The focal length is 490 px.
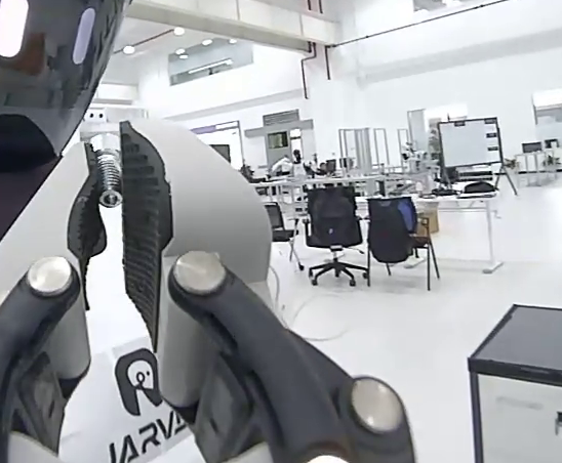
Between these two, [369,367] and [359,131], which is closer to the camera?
[369,367]

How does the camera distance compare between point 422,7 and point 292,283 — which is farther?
point 422,7

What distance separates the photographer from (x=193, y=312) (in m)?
0.09

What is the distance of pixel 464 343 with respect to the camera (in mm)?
3650

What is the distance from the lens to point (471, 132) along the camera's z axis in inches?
245.08

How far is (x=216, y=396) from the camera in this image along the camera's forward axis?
89mm

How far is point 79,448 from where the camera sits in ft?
0.76

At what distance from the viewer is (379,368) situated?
3413mm

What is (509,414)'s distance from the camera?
968 millimetres

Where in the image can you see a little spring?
(109,179)

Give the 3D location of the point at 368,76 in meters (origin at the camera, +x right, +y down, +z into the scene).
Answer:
(1.233, -2.260, 7.473)

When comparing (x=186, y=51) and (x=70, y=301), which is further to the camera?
(x=186, y=51)

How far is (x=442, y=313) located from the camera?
4225 mm

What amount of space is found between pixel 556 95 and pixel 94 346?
24.630 ft

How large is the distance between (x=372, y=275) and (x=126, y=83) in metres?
4.15

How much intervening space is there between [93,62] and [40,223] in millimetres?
238

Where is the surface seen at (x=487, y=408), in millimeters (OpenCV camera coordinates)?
(342, 301, 987)

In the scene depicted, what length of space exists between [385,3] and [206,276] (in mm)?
8030
